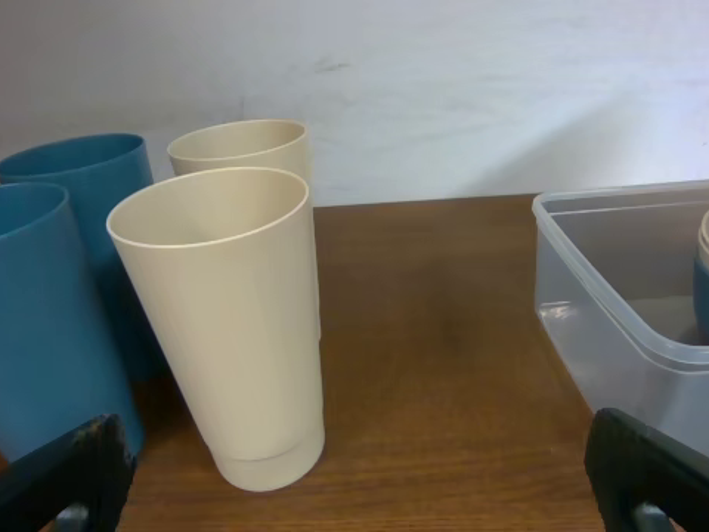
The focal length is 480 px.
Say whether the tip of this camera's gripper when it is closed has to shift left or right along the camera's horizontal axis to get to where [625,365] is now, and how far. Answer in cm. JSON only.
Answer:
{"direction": "right", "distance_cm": 14.3}

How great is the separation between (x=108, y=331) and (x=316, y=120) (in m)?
0.388

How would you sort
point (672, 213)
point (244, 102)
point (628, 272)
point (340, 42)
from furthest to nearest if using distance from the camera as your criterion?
point (244, 102), point (340, 42), point (628, 272), point (672, 213)

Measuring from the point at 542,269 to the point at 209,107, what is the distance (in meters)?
0.430

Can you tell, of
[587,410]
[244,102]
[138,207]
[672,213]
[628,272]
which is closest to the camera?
[138,207]

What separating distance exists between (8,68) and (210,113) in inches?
9.24

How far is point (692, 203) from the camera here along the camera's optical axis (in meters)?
0.356

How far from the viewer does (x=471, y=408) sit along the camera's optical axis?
12.49 inches

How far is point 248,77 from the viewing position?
22.11 inches

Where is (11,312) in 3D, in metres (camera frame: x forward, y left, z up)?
(0.217, 0.155, -0.021)

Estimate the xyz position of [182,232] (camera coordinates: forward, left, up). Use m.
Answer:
(0.256, 0.091, 0.018)

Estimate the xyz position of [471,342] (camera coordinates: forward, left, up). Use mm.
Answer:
(375, -92, -60)

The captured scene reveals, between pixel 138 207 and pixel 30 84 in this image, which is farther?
pixel 30 84

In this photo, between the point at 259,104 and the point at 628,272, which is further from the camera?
the point at 259,104

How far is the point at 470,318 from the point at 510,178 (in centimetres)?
28.6

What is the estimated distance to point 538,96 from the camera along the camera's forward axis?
22.19 inches

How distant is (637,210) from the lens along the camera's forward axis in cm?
35.9

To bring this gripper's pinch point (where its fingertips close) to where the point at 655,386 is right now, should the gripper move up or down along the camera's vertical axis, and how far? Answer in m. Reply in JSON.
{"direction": "down", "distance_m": 0.025}

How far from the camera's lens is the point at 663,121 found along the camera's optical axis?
57.4 cm

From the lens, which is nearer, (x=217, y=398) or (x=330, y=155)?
(x=217, y=398)

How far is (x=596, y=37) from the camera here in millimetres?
530

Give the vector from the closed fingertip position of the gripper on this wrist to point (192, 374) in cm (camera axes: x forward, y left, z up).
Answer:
(13.1, 7.7, -1.7)

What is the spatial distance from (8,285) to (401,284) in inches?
12.33

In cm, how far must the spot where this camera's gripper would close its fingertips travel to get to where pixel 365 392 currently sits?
25.0

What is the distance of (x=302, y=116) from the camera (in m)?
0.583

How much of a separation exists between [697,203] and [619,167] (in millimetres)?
273

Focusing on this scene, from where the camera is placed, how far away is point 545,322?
1.250 feet
